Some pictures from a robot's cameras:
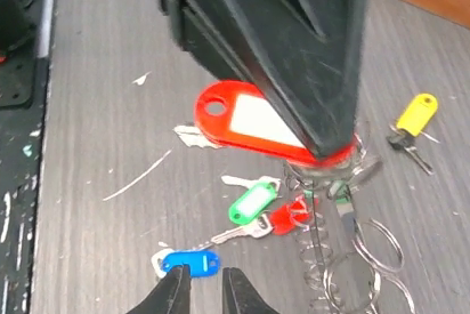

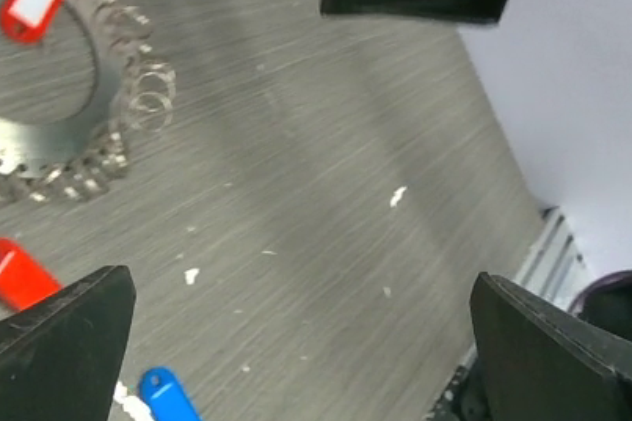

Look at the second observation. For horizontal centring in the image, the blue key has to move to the right.
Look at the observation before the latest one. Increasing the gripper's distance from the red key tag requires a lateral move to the left.
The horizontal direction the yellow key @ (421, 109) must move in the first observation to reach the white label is left.
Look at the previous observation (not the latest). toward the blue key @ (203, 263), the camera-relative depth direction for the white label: farther
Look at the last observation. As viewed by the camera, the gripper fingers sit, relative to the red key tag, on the right.
